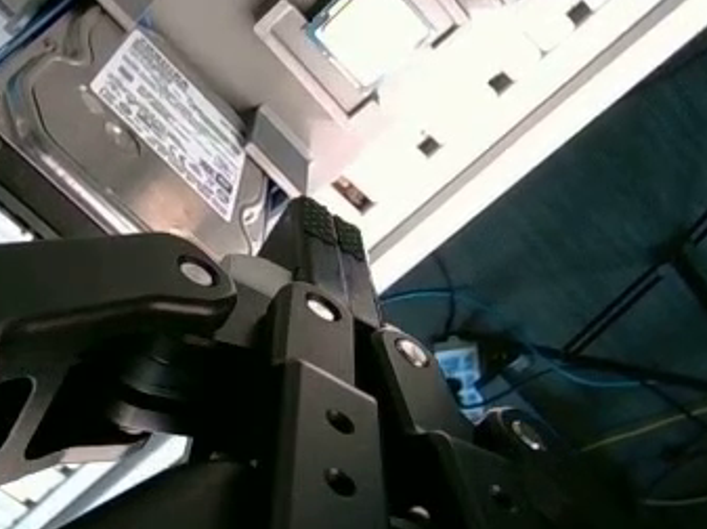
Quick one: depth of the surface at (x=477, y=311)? 1.39 m
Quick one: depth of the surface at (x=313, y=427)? 0.09 m
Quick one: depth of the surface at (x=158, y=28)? 0.34 m
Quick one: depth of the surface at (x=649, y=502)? 1.58 m
